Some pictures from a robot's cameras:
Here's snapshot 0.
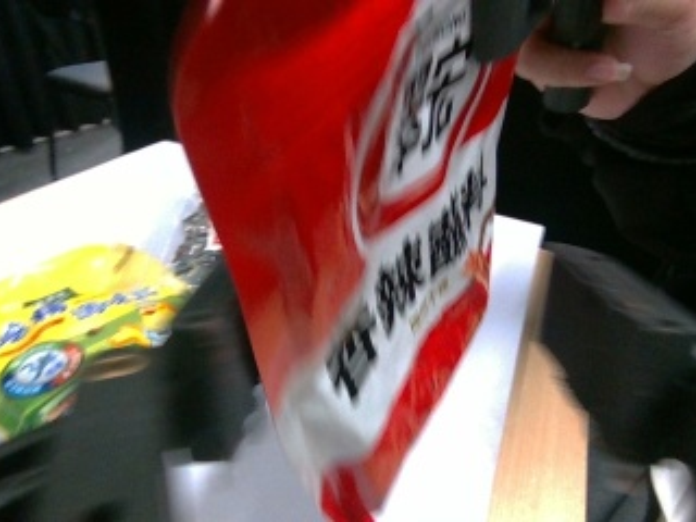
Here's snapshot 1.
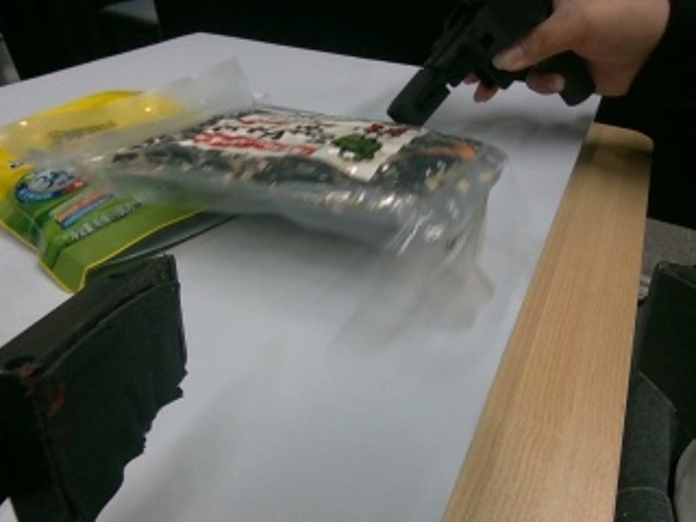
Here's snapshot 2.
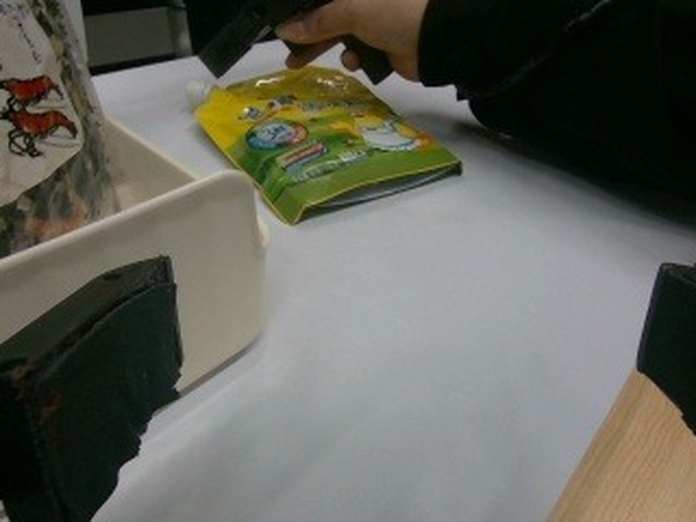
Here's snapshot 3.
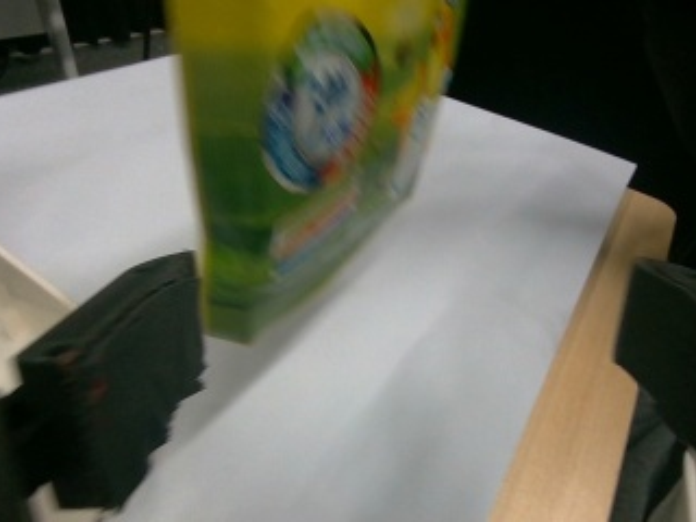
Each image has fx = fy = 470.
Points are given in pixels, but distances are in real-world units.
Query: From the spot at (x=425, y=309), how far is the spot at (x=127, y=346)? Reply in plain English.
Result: 23.5 cm or so.
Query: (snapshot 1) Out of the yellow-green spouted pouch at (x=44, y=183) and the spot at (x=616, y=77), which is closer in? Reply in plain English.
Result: The yellow-green spouted pouch at (x=44, y=183), it seems.
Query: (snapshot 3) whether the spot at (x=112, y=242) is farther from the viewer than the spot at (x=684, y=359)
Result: Yes
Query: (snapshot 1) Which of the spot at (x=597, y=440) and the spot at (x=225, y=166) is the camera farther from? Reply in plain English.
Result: The spot at (x=225, y=166) is more distant.
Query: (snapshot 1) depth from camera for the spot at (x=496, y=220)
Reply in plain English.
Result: Maybe 27.5 cm.
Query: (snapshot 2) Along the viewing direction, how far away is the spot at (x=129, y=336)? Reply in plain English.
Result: It's 7.2 cm away.
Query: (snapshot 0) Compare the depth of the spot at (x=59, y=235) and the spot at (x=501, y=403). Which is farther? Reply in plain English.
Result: That's the spot at (x=59, y=235).
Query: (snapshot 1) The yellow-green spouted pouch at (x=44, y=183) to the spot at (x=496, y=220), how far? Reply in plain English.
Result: Around 25.5 cm, point to point.
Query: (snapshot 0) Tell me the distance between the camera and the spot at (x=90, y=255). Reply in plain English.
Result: Roughly 38.4 cm.
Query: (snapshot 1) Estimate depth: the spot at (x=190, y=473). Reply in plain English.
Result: The depth is 15.6 cm.
